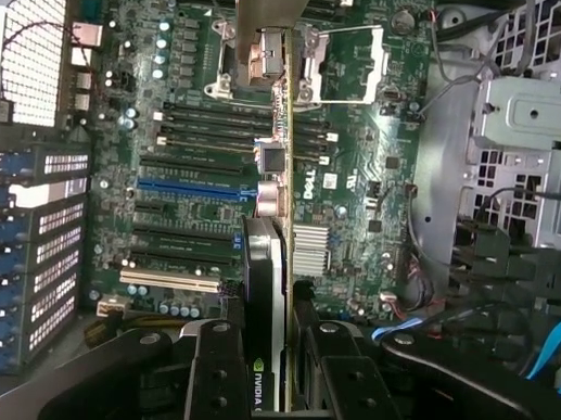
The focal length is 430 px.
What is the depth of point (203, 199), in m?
0.38
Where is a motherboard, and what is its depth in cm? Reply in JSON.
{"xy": [177, 121], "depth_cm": 37.2}
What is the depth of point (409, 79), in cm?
38.0
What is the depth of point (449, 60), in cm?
39.4
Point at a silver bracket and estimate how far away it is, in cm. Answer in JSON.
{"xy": [530, 114], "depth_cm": 30.4}
